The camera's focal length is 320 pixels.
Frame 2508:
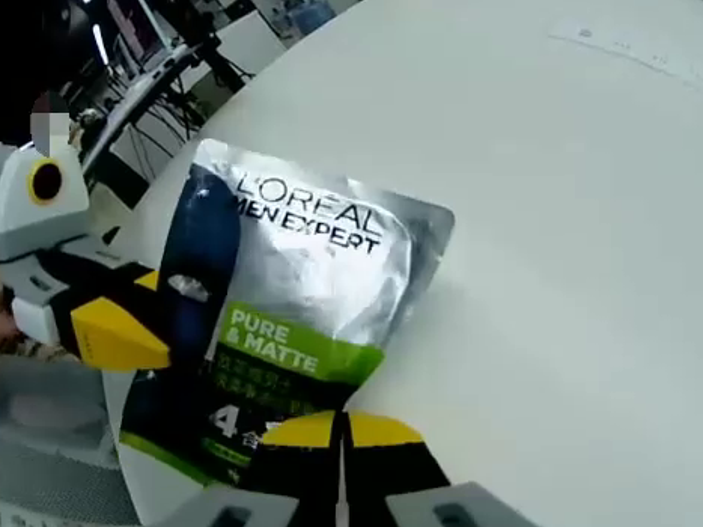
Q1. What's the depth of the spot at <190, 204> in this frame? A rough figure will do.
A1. 10 centimetres.

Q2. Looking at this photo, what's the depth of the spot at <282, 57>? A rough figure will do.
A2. 46 centimetres.

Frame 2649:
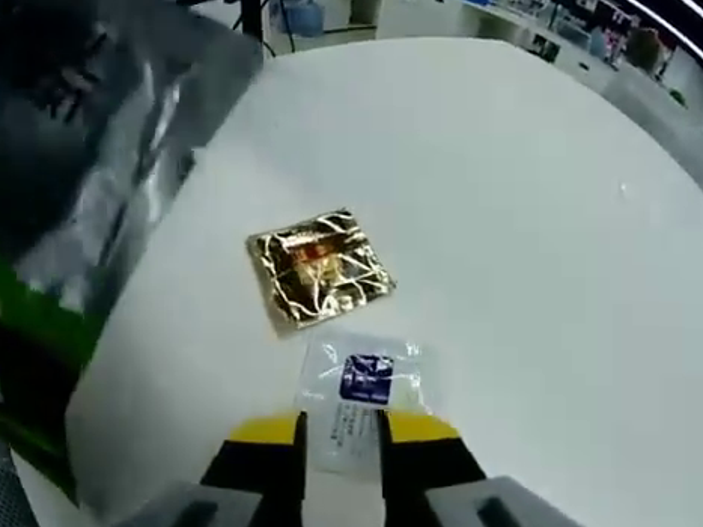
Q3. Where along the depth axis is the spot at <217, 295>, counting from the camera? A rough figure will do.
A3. 15 centimetres.

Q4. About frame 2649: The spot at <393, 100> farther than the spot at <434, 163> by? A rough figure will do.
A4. 6 centimetres.

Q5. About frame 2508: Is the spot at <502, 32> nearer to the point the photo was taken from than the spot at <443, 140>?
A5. No.

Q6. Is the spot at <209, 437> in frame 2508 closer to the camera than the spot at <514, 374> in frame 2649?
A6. Yes.

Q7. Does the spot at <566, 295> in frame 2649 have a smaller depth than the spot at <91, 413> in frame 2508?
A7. Yes.

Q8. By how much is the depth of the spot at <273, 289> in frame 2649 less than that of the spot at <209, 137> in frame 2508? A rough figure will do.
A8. 25 centimetres.

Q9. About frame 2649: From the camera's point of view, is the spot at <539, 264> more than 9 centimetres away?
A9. Yes.

